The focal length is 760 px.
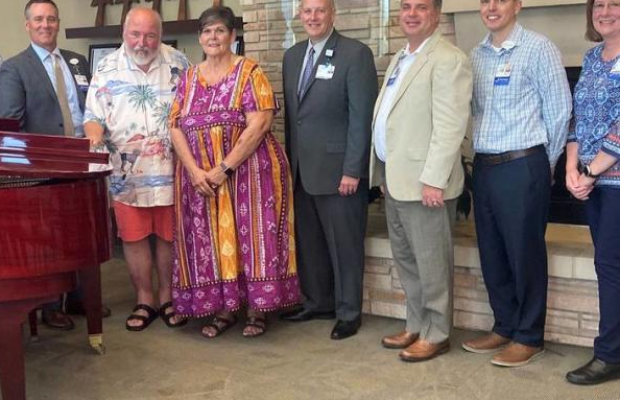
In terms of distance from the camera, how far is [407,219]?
10.3 feet

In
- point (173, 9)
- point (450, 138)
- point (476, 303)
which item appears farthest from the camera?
point (173, 9)

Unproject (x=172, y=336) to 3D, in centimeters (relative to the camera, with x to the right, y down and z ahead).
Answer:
(-64, 64, 353)

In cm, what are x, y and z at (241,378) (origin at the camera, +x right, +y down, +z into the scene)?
(-27, 71, 305)

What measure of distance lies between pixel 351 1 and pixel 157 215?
59.6 inches

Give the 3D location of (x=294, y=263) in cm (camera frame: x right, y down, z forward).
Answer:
(-7, 29, 353)

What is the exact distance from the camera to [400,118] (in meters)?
3.03

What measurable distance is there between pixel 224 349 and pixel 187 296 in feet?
1.03

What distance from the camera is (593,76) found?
2836mm

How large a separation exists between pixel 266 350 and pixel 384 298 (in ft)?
2.33

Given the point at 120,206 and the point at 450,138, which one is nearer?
the point at 450,138

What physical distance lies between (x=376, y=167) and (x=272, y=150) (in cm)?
48

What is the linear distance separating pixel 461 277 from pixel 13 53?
162 inches

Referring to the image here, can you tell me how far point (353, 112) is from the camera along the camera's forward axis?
130 inches

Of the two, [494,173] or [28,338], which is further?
[28,338]

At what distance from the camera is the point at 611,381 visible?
2.97 metres

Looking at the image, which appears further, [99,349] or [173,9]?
[173,9]

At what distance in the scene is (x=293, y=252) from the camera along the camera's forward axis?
3.52m

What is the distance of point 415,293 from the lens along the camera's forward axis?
3.31 meters

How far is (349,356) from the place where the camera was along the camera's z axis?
129 inches

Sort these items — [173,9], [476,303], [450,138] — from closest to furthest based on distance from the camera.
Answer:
1. [450,138]
2. [476,303]
3. [173,9]

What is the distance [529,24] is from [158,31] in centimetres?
177

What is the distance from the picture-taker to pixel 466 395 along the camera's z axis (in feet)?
9.44
